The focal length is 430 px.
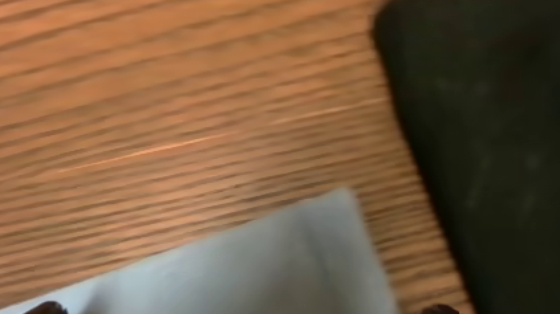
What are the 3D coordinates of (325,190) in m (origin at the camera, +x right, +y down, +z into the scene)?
(0.013, 0.010, 0.130)

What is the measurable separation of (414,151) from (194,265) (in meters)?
0.074

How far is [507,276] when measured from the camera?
0.120 m

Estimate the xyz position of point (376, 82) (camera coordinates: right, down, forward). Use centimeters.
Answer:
(3.1, -2.4, 14.2)

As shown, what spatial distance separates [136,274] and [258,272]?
0.035m

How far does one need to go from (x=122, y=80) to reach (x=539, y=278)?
13.5 cm

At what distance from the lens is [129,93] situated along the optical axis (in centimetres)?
13.5

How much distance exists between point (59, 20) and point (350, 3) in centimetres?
10.0

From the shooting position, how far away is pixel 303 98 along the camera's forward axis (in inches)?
5.49

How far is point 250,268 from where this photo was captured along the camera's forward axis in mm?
121

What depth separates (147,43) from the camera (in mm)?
142

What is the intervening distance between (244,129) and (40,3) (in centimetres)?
8.5

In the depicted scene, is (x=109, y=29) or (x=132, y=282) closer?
(x=132, y=282)

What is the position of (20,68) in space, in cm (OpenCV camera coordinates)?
(-8.5, -2.9, 13.5)

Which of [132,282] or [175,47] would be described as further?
[175,47]

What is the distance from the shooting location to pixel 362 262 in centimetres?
12.4

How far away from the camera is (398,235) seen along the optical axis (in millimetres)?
127

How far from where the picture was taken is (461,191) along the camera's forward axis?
12.6 cm

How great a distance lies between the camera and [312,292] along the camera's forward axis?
0.393 ft

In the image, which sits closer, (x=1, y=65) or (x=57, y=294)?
(x=57, y=294)
